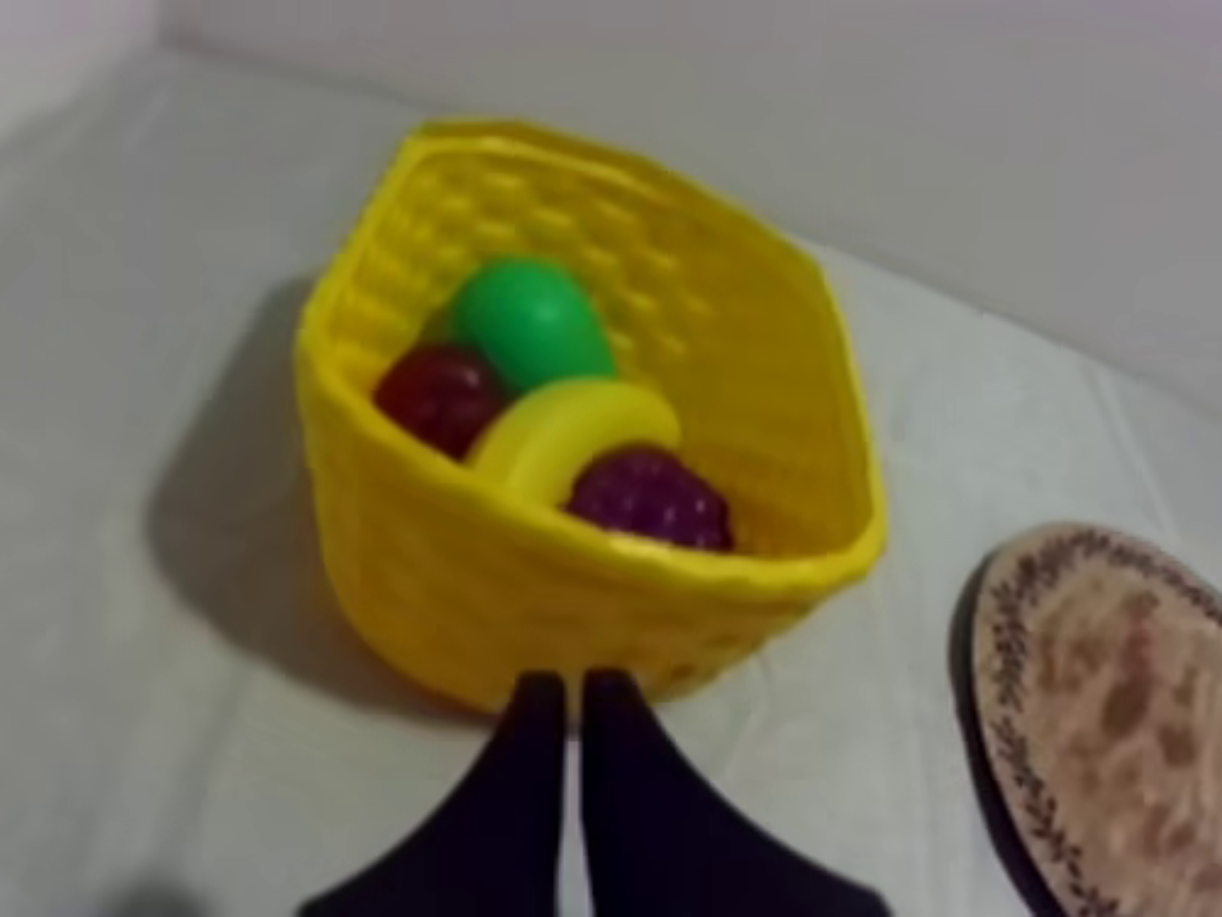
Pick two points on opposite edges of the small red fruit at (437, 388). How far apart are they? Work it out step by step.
True size ≈ 4.3 cm
Opposite edges: (401, 358), (483, 428)
Apparent size = √((483 − 401)² + (428 − 358)²) = 108 px
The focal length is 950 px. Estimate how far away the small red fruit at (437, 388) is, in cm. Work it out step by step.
Distance = focal length × true size ÷ apparent size = 950 × 4.3 ÷ 108 = 37.8 cm
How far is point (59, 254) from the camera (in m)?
0.436
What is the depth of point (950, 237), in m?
0.665
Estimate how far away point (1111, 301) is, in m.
0.671
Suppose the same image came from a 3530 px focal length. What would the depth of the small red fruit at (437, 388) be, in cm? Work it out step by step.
Distance = focal length × true size ÷ apparent size = 3530 × 4.3 ÷ 108 = 140.5 cm
